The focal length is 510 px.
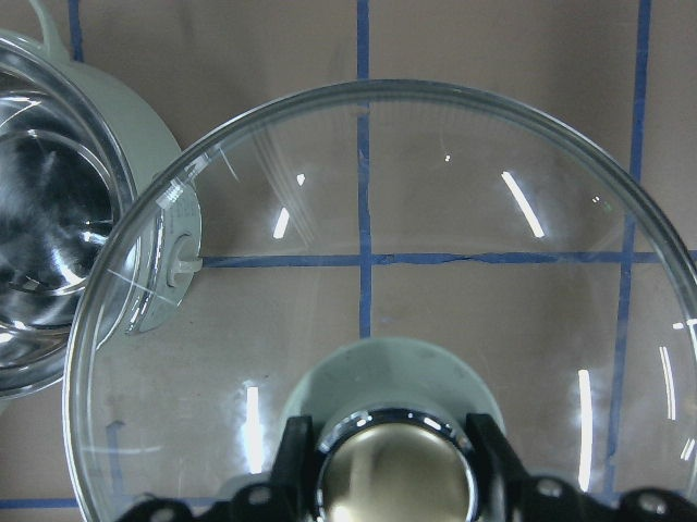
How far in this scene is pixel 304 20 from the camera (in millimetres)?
422

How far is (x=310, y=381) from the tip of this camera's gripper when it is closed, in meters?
0.031

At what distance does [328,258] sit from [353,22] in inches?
7.90

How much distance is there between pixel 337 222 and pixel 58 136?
23.0 cm

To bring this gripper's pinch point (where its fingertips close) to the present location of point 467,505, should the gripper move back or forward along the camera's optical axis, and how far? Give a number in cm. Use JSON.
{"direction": "back", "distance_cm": 3.0}

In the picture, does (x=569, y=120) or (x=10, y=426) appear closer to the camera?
(x=569, y=120)

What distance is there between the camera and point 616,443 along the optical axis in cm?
48.0

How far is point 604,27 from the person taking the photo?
1.389ft

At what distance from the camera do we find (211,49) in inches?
16.77

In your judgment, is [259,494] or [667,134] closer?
[259,494]

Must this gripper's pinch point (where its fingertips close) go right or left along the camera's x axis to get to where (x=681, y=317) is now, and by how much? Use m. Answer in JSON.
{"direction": "right", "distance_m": 0.114}

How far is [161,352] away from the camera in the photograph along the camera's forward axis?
0.466 m

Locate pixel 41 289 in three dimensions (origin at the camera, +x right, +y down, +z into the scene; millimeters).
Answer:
(-250, 23, 409)

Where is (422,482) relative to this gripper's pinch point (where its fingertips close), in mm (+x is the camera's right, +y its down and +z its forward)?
(7, 0, -30)

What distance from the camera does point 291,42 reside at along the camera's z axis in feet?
1.395

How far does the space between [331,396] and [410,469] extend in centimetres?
3.6

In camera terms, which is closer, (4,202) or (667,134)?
(4,202)

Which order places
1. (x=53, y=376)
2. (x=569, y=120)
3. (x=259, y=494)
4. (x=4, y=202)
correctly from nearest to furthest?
(x=259, y=494) < (x=53, y=376) < (x=4, y=202) < (x=569, y=120)

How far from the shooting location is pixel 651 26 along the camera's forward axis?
1.388 feet

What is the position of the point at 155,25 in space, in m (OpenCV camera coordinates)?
(-0.164, -0.198, 0.423)

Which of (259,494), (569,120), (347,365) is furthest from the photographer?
(569,120)

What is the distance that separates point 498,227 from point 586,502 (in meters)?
0.357

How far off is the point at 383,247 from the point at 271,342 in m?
0.134

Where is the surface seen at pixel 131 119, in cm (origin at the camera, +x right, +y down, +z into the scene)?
(-14.9, -9.6, 34.3)

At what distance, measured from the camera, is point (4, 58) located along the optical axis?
310mm

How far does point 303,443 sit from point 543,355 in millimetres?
381

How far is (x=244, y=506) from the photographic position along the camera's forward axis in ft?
0.350
